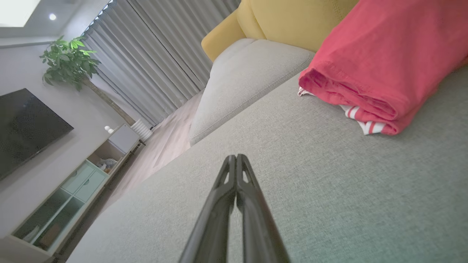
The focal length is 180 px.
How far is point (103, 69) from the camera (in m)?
3.384
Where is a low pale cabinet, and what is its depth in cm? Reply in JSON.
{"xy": [72, 190], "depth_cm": 176.7}
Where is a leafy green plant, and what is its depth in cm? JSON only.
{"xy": [67, 60], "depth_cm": 244.3}
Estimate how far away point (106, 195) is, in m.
2.226
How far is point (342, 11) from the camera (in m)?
0.450
